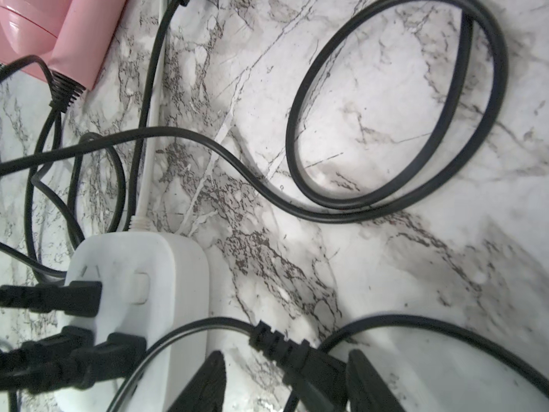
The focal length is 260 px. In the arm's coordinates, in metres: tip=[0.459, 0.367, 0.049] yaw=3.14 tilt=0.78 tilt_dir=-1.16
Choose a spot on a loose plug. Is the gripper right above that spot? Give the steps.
Loose plug: at (310, 381)
Going straight down, the gripper lands at: (290, 368)
Error right in the picture ≈ 0.008 m
Error up in the picture ≈ -0.003 m
Picture right, in the arm's axes = (cos(yaw), sin(yaw)) = (cos(3.14), sin(3.14)) = (-1.000, 0.002)
Picture up, in the arm's axes = (-sin(yaw), cos(yaw)) = (-0.002, -1.000)
Move = error right · picture right + error up · picture up = 0.008 · (-1.000, 0.002) + (-0.003) · (-0.002, -1.000) = (-0.008, 0.003) m
Target = tip + move = (0.459, 0.367) + (-0.008, 0.003) = (0.451, 0.370) m
Length of the move = √((-0.008)² + 0.003²) = 0.009 m
Lined up (within 0.02 m)? 0.009 < 0.02, so yes
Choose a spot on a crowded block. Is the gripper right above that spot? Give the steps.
Crowded block: at (136, 318)
Going straight down, the gripper lands at: (290, 368)
Error right in the picture ≈ -0.086 m
Error up in the picture ≈ 0.013 m
Picture right, in the arm's axes = (cos(yaw), sin(yaw)) = (cos(3.14), sin(3.14)) = (-1.000, 0.002)
Picture up, in the arm's axes = (-sin(yaw), cos(yaw)) = (-0.002, -1.000)
Move = error right · picture right + error up · picture up = -0.086 · (-1.000, 0.002) + 0.013 · (-0.002, -1.000) = (0.086, -0.013) m
Target = tip + move = (0.459, 0.367) + (0.086, -0.013) = (0.545, 0.354) m
Length of the move = √(0.086² + (-0.013)²) = 0.087 m
Lined up (within 0.02 m)? 0.087 ≥ 0.02, so no
